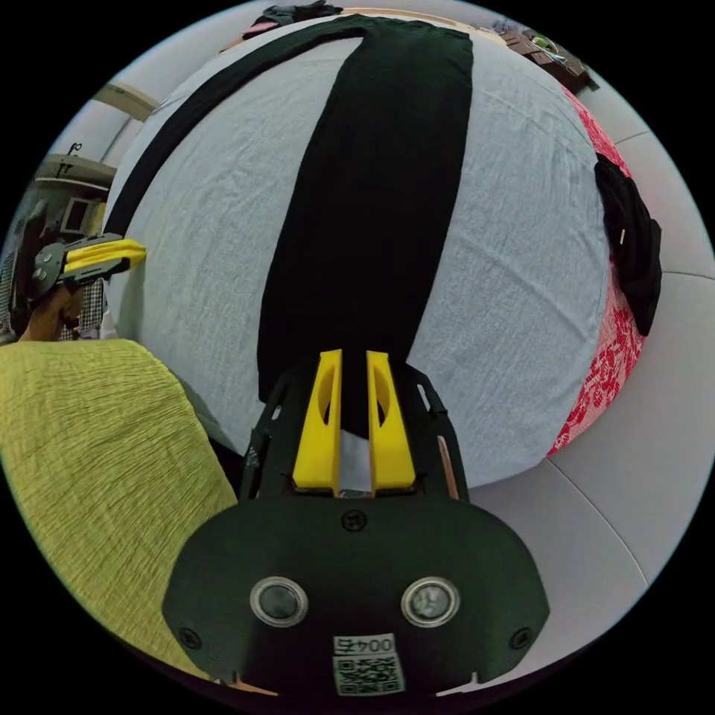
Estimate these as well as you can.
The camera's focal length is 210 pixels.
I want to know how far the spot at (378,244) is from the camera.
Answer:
The spot at (378,244) sits about 0.175 m away.
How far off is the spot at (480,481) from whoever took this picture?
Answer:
Roughly 0.233 m.
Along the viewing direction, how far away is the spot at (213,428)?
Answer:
Somewhere near 0.234 m.
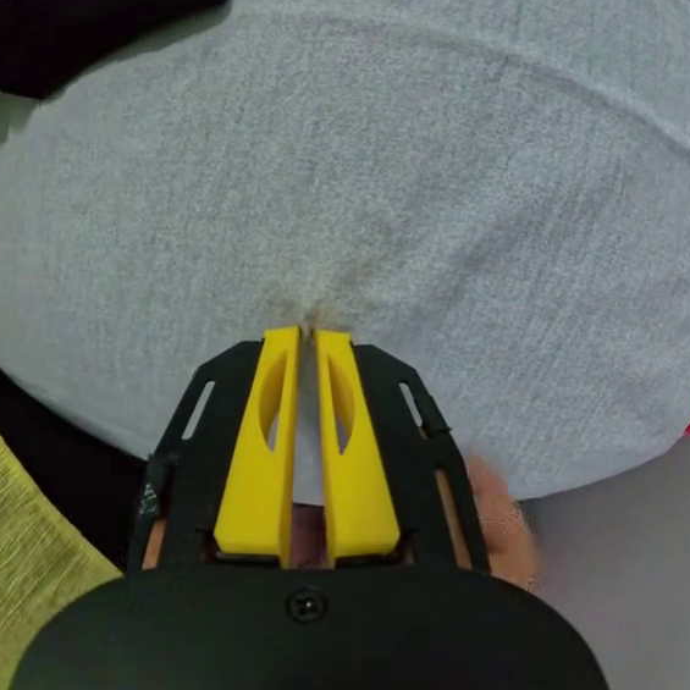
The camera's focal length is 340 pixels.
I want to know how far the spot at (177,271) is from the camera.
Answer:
The spot at (177,271) sits about 0.192 m away.
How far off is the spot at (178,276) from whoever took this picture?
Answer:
Roughly 0.194 m.
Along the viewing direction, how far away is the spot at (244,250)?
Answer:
Somewhere near 0.183 m.
